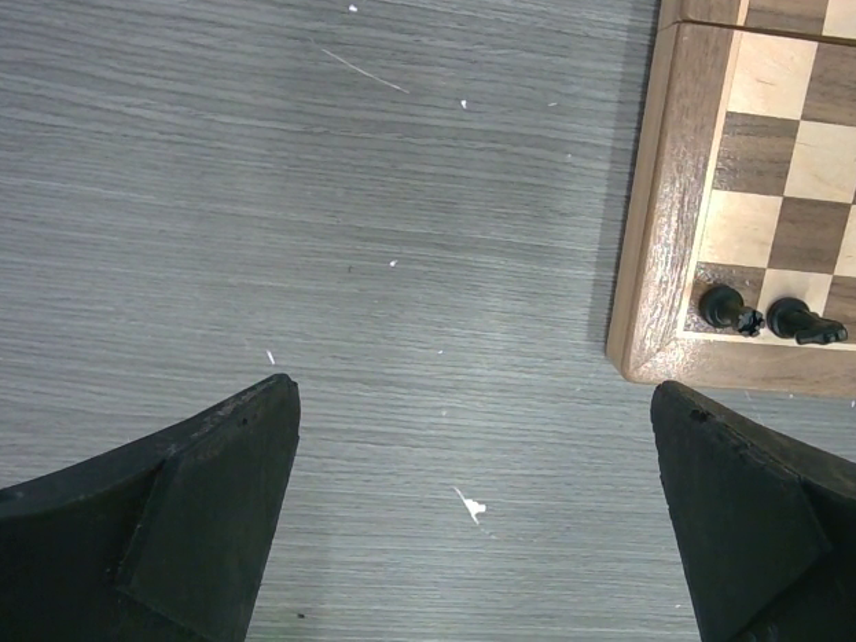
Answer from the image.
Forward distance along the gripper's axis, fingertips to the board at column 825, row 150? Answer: approximately 12 centimetres
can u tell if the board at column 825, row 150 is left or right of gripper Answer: right
